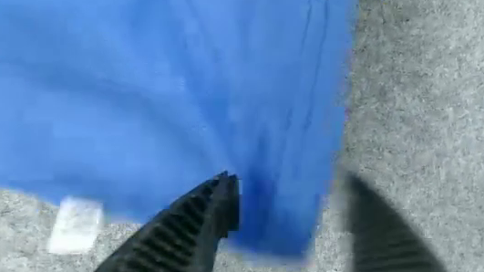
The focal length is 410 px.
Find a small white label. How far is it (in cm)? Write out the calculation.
Position in the image: (80, 217)
Edge pixels: (55, 221), (98, 235)
Apparent size = sqrt((98 - 55)^2 + (235 - 221)^2) = 45 px
Physical size ≈ 2.6 cm
Depth = focal length * physical size / apparent size = 410 * 2.6 / 45 = 23.7 cm
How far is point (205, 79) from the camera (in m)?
0.224
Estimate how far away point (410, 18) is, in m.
0.263
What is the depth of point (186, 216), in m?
0.110
